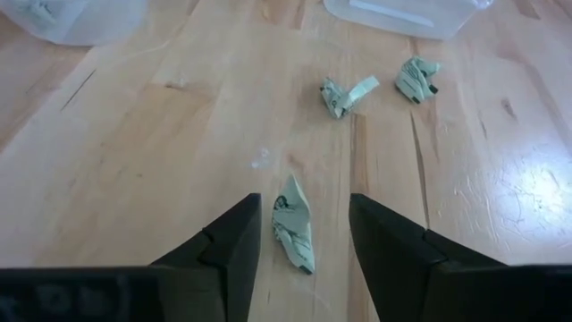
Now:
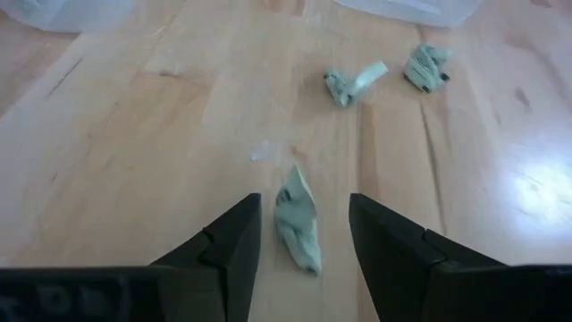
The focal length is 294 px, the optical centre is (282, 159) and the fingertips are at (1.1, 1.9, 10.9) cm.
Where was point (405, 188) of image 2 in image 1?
[394, 194]
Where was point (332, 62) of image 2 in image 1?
[329, 74]
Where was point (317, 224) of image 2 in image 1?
[311, 228]
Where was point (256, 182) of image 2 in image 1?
[256, 187]
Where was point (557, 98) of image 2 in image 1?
[540, 108]
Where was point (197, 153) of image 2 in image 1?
[202, 161]
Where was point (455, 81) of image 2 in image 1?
[445, 92]
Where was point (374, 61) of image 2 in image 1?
[367, 74]
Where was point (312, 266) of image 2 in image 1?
[306, 267]
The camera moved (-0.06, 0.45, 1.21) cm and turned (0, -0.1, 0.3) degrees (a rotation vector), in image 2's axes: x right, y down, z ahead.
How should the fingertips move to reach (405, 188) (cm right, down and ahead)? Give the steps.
In image 1: (394, 194)
Lens distortion: small
Corrected for the turn = (394, 194) rotated by (0, 0.1, -0.3) degrees = (395, 193)
Parallax in x = 395 - 405 = -10 px
Pixels from centre = 395 - 282 = 113 px
Depth = (focal length × move right - pixels from centre × move ahead) / parallax = (294 × (-0.06) - 113 × 1.21) / (-10) = (-17.64 - 136.73) / (-10) = -154.37 / (-10) = 15.4 cm
Right of the camera = (x - centre x) × depth / focal length = (405 - 282) × 15.4 / 294 = 6.4 cm
Down from the camera = (y - centre y) × depth / focal length = (188 - 159) × 15.4 / 294 = 1.5 cm
From the fingertips = (right, down, depth) - fingertips = (6.4, 1.5, 15.4) - (1.1, 1.9, 10.9) = (5.3, -0.4, 4.5) cm
Between the fingers? no
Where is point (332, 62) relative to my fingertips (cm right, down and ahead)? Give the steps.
In image 1: (329, 74)
Lens distortion: small
Corrected for the turn = (329, 74) rotated by (0, 0.1, -0.3) degrees = (329, 74)
Parallax in y = 74 - 62 = 12 px
Pixels from centre = 74 - 159 = -85 px
Depth = (focal length × move down - pixels from centre × move ahead) / parallax = (294 × 0.45 - (-85) × 1.21) / 12 = (132.3 - (-102.85)) / 12 = 235.15 / 12 = 19.6 cm
Right of the camera = (x - centre x) × depth / focal length = (332 - 282) × 19.6 / 294 = 3.3 cm
Down from the camera = (y - centre y) × depth / focal length = (62 - 159) × 19.6 / 294 = -6.5 cm
From the fingertips = (right, down, depth) - fingertips = (3.3, -6.5, 19.6) - (1.1, 1.9, 10.9) = (2.2, -8.4, 8.7) cm
Between the fingers? no
